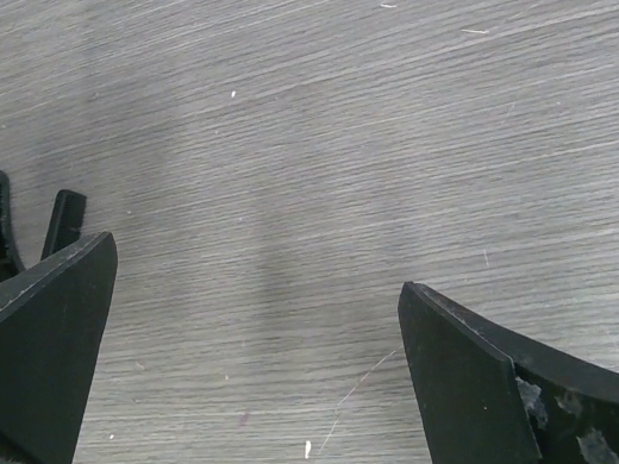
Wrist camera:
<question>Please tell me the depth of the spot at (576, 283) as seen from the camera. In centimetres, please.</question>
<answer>About 24.1 cm</answer>
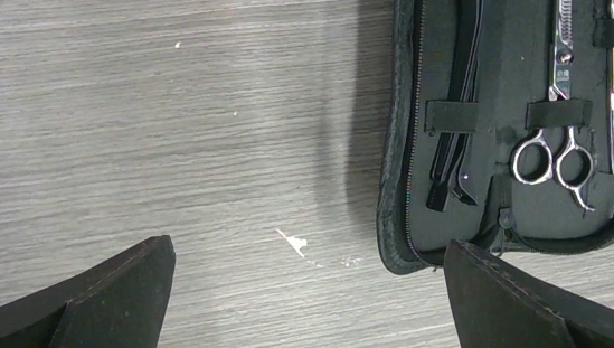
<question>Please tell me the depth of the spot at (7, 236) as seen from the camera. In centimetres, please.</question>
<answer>About 26.2 cm</answer>
